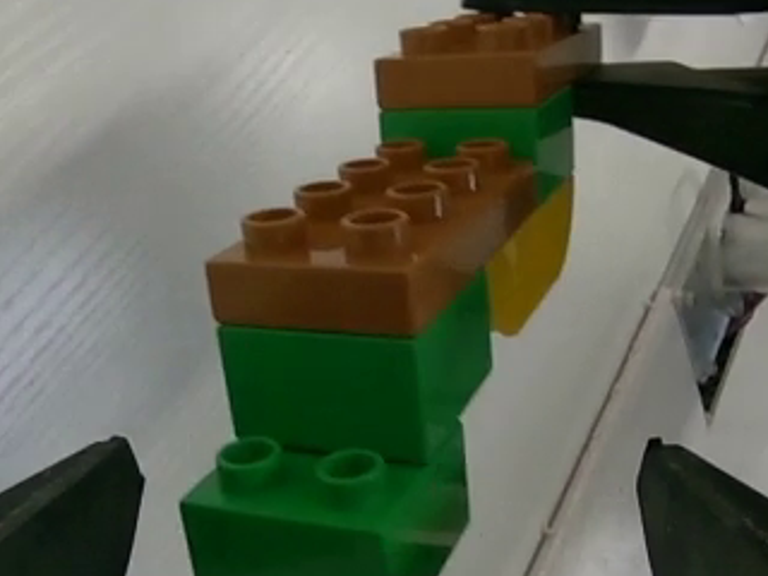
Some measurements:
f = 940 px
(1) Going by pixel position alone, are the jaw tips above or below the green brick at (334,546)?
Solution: In the photo, the jaw tips are above the green brick at (334,546).
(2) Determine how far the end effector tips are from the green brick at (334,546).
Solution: Measured at the fingertips, my distance to the green brick at (334,546) is 3 centimeters.
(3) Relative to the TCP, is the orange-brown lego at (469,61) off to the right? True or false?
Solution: true
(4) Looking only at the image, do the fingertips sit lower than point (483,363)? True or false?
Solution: True.
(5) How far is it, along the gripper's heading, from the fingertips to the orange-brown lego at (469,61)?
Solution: In the gripper's forward direction, the gap from the tips to the orange-brown lego at (469,61) measures 7 centimeters.
